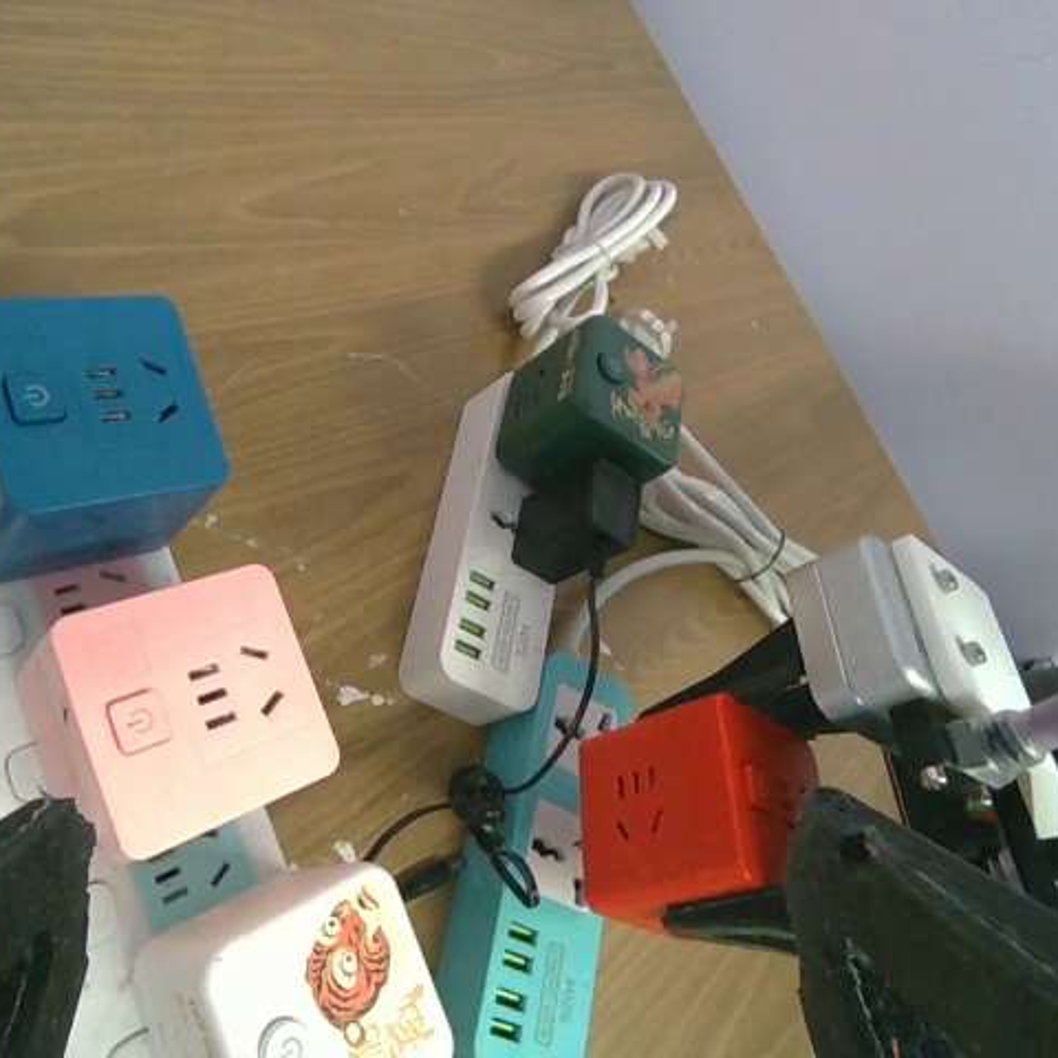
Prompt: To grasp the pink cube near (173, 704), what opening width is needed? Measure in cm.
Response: approximately 7.4 cm

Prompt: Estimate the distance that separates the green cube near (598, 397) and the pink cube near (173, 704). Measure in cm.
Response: approximately 20.7 cm

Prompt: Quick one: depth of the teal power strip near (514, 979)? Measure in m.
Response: approximately 0.299 m

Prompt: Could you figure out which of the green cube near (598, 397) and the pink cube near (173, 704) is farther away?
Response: the green cube

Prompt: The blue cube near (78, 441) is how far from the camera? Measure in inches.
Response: approximately 8.6 in

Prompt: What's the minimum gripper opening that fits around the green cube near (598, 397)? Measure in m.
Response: approximately 0.074 m

